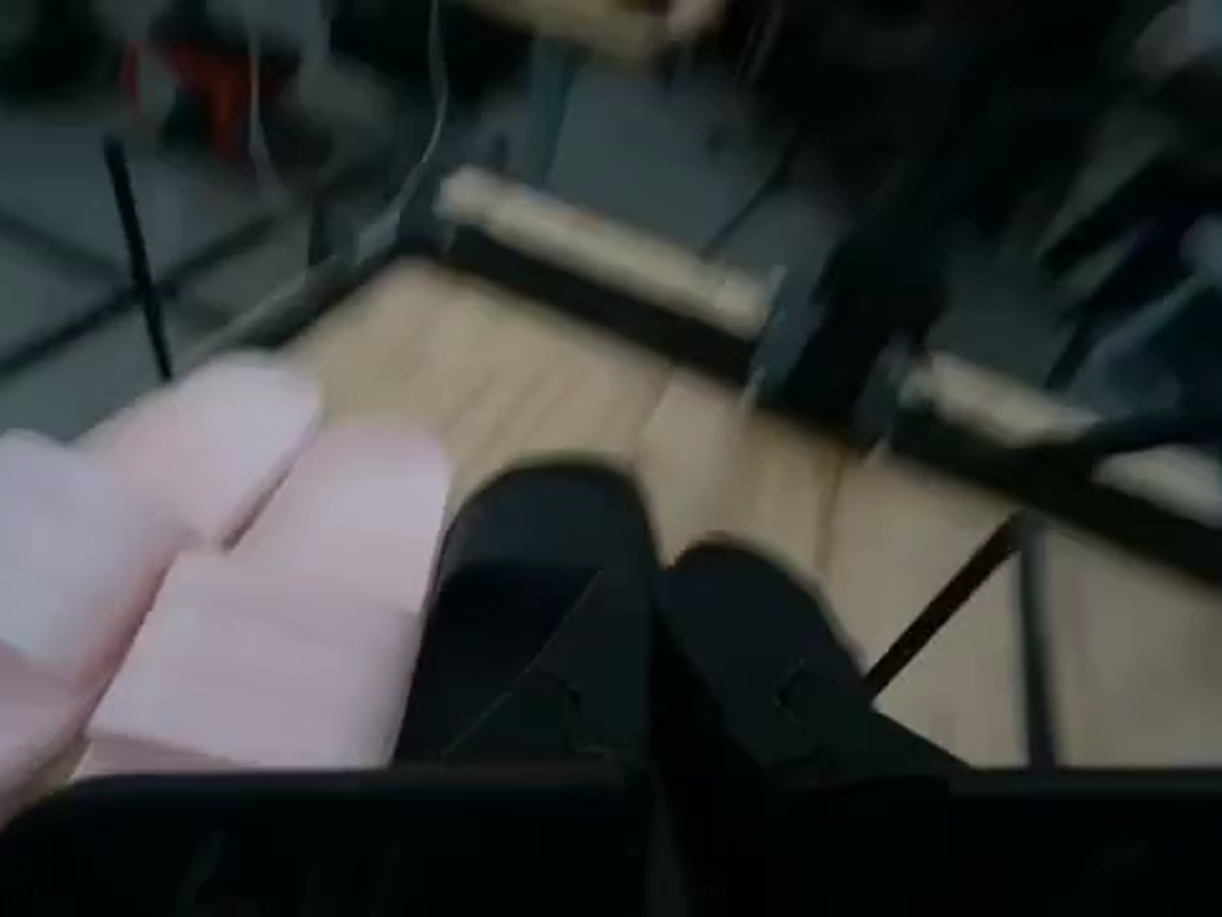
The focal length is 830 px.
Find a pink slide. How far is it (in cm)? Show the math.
Position in the image: (260, 683)
Edges: (163, 584), (419, 641)
Size in the image = sqrt((419 - 163)^2 + (641 - 584)^2) = 262 px
Actual size ≈ 9.4 cm
Depth = focal length * actual size / size in the image = 830 * 9.4 / 262 = 29.8 cm
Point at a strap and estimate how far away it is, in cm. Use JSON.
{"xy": [39, 548], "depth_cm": 29.5}
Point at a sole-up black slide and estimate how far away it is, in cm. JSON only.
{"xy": [558, 701], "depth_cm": 6.8}
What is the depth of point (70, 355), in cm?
185.4
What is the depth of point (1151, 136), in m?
0.30
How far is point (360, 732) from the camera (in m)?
0.29
